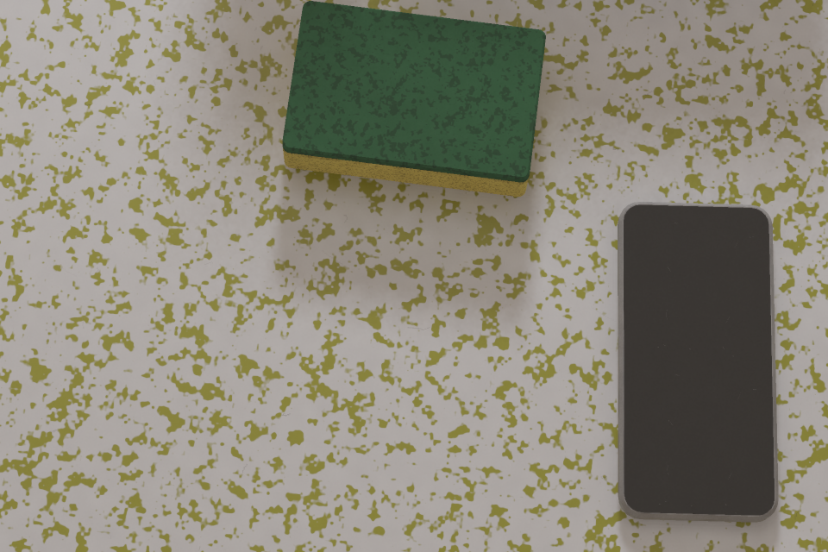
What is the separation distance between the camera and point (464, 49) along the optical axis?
1007 mm

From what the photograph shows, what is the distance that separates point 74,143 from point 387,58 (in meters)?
0.152

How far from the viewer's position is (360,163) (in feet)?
3.277

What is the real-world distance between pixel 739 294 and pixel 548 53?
14.7cm

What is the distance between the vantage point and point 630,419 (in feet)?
3.222

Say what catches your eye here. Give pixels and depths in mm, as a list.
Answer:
- sponge [414,98]: 1000 mm

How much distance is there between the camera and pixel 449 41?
3.306 feet

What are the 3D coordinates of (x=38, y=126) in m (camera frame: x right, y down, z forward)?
(-0.175, -0.070, 1.023)

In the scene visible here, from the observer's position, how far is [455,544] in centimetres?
97.4

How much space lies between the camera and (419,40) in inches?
39.66

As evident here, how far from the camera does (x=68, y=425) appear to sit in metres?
0.985

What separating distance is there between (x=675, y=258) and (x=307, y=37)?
0.646 ft

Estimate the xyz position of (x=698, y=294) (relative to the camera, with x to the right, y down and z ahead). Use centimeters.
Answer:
(12.9, 0.8, 99.8)

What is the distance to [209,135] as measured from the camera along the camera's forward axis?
102.3 cm

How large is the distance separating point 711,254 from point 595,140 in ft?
0.255
